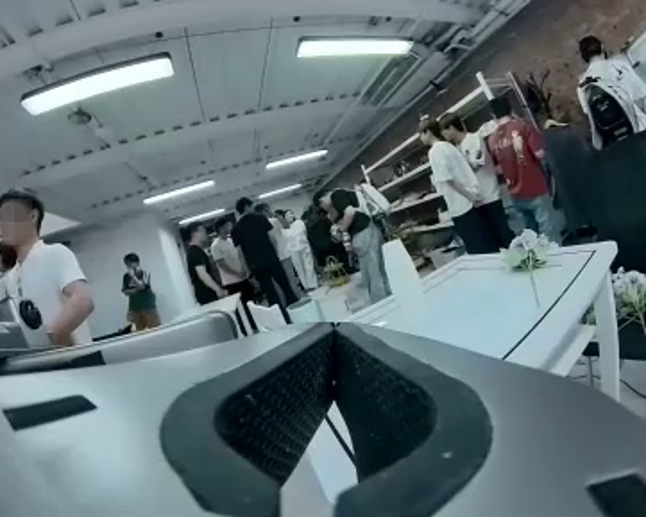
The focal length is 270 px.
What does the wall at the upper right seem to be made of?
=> Reddish-brown brick
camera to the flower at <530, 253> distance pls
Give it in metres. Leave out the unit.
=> 0.62
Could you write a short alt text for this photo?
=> A tilted view from a gripper shows groups of people standing around a bright room with white furniture and long ceiling lights.
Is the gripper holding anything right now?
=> No, there is nothing between its dark jaws.
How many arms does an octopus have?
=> An octopus has eight arms.
